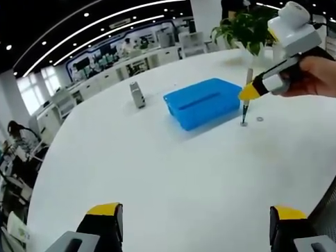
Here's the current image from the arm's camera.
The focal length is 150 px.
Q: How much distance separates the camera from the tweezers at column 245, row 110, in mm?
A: 263 mm
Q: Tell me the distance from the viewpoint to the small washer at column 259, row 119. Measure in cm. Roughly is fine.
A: 28 cm
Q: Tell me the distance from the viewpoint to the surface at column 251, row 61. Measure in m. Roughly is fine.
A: 0.66 m
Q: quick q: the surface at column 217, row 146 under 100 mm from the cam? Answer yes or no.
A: no
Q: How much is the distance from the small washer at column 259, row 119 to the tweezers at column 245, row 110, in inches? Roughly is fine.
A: 2 in
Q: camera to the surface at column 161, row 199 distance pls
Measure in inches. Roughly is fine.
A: 8 in
